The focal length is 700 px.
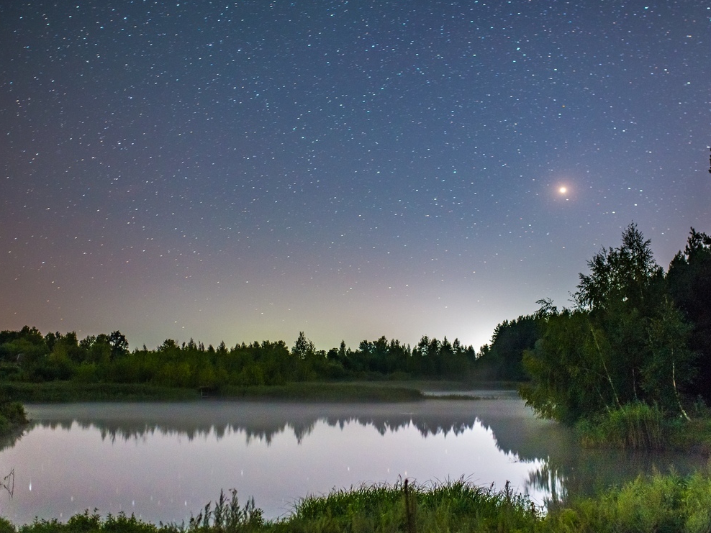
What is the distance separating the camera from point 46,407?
4826cm

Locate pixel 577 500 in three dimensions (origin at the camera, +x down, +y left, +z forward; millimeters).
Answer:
(3146, -2988, 9401)

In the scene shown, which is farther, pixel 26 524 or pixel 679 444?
pixel 679 444

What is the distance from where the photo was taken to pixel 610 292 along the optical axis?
86.2ft

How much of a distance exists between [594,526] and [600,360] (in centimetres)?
1838

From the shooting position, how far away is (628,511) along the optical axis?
313 inches

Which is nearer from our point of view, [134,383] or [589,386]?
[589,386]

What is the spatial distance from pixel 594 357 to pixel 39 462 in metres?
18.4

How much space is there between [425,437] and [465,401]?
1203 inches

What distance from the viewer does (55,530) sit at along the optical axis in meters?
9.24

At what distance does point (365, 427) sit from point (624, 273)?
13937mm

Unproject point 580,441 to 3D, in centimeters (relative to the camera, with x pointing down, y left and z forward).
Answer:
(582, -749, 2323)

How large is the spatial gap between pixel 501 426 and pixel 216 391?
1922 inches

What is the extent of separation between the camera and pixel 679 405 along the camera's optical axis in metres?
23.3

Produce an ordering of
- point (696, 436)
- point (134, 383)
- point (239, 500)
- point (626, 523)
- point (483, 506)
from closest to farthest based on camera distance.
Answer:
1. point (626, 523)
2. point (483, 506)
3. point (239, 500)
4. point (696, 436)
5. point (134, 383)

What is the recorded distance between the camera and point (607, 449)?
21097 millimetres

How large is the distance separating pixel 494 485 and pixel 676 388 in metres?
11.0

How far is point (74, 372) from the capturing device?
252 ft

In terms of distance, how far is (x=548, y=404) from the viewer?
29.3 metres

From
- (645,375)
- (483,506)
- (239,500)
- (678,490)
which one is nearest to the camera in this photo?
(678,490)

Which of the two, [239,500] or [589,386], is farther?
[589,386]

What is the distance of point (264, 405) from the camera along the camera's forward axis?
5488 cm

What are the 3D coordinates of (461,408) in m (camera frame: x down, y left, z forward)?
(9.65, -7.20, 47.46)
